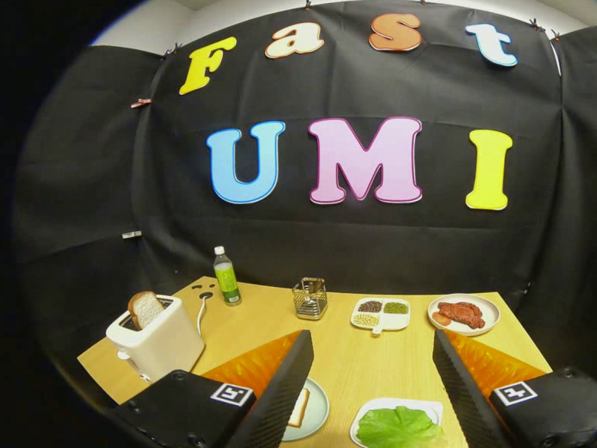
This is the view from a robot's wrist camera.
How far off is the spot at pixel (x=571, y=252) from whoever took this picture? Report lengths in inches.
Roughly 18.8 in from the viewpoint.
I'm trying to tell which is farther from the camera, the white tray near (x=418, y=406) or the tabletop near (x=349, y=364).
Farther: the tabletop
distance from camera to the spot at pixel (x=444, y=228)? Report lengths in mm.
Depth: 696 mm.
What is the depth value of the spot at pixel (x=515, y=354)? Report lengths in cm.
That's 30.9 cm.
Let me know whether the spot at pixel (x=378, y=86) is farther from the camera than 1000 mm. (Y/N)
N.
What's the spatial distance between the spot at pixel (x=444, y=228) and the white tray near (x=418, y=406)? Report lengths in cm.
The distance is about 61.4 cm.
